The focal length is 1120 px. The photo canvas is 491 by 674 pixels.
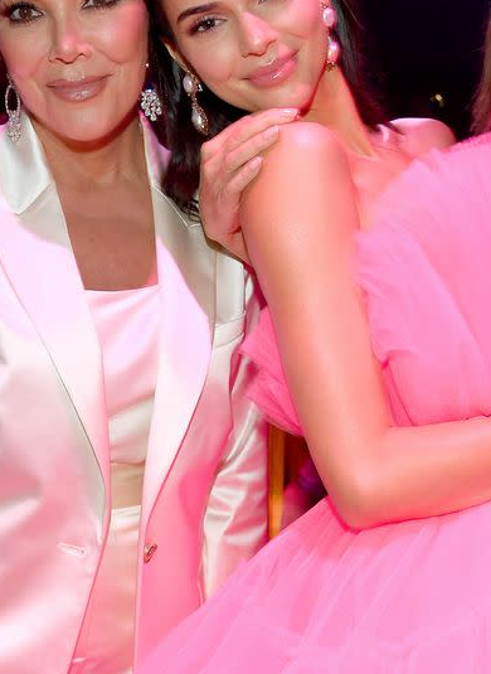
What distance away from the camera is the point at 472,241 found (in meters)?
1.53

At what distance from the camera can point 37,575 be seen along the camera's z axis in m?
1.75

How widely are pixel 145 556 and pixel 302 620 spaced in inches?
15.7

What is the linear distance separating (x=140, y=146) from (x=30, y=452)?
0.69 meters

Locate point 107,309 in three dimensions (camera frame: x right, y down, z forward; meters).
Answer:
(-0.23, -0.05, 1.86)

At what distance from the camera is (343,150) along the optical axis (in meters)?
1.54

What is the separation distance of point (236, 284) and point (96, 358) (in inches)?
13.4

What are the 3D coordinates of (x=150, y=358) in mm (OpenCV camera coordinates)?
(-159, 36, 1867)

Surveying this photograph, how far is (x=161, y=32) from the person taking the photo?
1.90 m

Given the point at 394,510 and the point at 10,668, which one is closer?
the point at 394,510

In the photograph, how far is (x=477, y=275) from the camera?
4.97 ft

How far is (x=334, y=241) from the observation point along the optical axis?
4.81 ft

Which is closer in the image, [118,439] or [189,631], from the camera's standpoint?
[189,631]

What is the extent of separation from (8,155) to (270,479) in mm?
782

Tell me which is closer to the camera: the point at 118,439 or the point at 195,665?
the point at 195,665

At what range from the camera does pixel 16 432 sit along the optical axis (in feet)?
5.56

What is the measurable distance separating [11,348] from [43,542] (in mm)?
312

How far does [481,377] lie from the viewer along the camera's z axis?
4.86 feet

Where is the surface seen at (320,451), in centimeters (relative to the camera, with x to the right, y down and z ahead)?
(10, 15, 143)

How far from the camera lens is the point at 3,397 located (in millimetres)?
1691

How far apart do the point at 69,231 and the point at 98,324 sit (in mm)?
197
